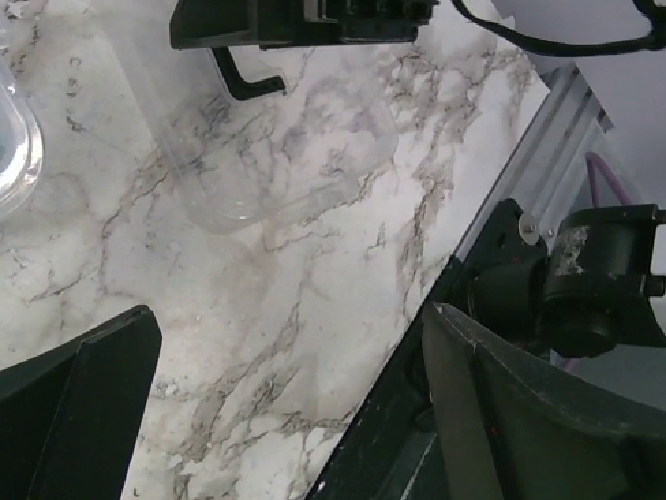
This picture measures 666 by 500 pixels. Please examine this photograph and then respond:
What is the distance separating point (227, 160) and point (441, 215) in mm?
189

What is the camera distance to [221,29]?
0.735 ft

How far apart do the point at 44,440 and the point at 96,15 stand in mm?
282

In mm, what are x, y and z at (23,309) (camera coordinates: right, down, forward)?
(-151, 29, 255)

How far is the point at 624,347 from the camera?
55.3 centimetres

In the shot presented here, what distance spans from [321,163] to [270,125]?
0.147 feet

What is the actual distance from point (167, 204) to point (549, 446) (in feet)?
0.882

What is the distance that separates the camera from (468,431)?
10.9cm

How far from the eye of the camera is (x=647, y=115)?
57.6cm

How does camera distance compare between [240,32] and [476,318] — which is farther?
[476,318]

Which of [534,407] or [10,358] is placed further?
[10,358]

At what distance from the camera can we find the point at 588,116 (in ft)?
1.949

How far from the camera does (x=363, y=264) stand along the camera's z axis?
0.383 metres

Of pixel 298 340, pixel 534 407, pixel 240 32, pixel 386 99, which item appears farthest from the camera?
pixel 386 99

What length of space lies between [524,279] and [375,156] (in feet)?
0.461

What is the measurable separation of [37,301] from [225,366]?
0.354ft

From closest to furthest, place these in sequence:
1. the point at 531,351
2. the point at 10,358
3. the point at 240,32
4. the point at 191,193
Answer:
the point at 240,32 → the point at 10,358 → the point at 191,193 → the point at 531,351

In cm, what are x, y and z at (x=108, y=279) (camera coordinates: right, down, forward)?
(-12.0, 1.6, 28.0)

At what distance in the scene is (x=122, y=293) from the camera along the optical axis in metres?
0.283

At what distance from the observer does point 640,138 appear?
23.54 inches

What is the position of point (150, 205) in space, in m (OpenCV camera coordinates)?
(-0.103, -0.025, 0.299)

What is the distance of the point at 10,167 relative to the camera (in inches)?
5.96

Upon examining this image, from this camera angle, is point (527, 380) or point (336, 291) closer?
point (527, 380)
